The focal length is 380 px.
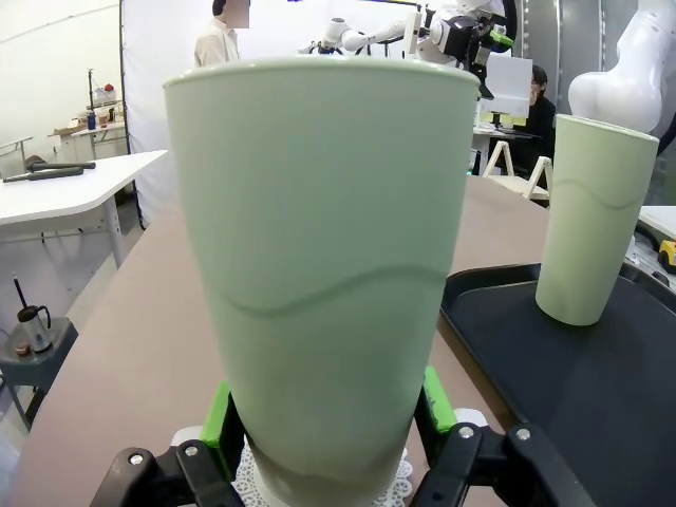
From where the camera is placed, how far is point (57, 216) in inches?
25.02

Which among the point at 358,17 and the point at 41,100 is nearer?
the point at 358,17

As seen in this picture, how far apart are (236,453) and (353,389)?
5.2 centimetres

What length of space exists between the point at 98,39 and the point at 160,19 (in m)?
1.649

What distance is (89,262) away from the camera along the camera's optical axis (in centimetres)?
248.1

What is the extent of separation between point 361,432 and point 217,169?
0.075m

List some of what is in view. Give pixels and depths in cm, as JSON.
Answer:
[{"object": "cup", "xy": [329, 275], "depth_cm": 6.9}]

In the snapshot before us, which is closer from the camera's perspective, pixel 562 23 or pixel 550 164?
pixel 550 164

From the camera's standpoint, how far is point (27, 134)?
3434 millimetres

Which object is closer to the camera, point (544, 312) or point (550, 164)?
point (544, 312)

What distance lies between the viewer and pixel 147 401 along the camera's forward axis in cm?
20.6

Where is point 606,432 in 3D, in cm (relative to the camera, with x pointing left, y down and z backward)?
(-16.1, 10.1, -16.7)

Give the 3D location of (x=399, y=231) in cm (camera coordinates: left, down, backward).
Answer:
(-1.2, -0.5, -6.8)

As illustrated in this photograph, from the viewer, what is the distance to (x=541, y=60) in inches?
122.49

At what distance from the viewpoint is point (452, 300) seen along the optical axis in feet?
1.003

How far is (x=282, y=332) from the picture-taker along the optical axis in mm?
76

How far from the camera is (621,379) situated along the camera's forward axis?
204 mm

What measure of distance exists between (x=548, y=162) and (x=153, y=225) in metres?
1.461
